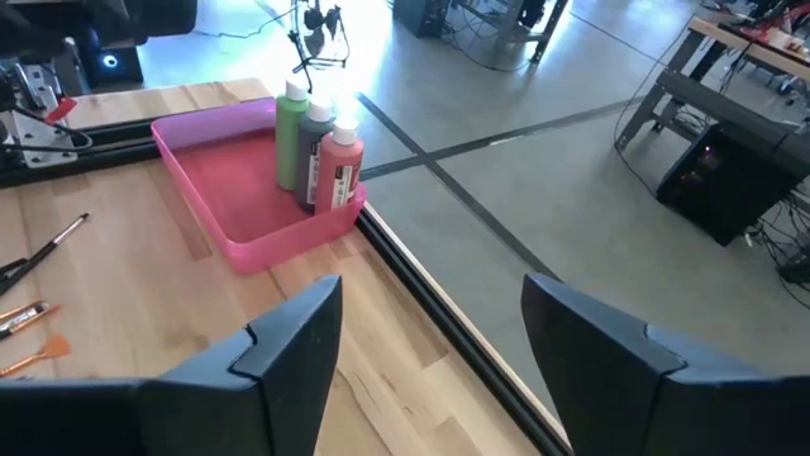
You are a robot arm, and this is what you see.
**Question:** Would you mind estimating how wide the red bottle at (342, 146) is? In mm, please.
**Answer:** about 45 millimetres

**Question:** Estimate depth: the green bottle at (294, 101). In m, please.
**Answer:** about 0.490 metres

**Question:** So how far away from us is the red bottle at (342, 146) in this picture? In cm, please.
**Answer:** about 46.6 centimetres

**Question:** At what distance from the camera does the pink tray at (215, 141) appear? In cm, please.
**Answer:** about 62.0 centimetres

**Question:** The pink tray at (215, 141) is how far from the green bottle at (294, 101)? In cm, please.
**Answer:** about 20.2 centimetres

